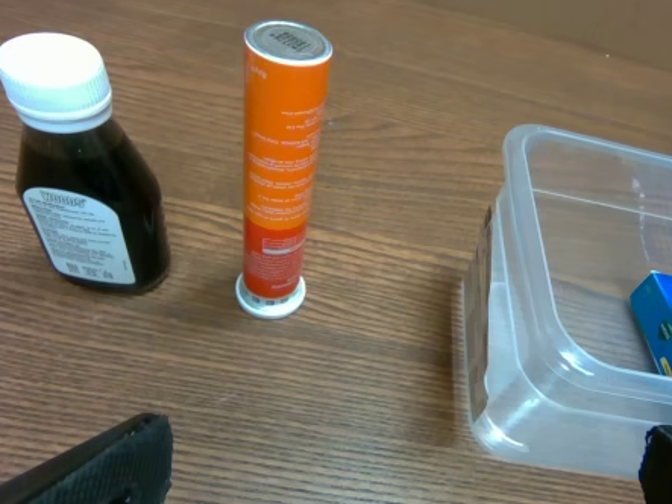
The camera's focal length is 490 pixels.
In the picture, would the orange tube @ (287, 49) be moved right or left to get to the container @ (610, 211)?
right
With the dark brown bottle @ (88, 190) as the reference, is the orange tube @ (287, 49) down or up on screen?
up
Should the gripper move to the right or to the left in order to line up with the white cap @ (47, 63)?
left
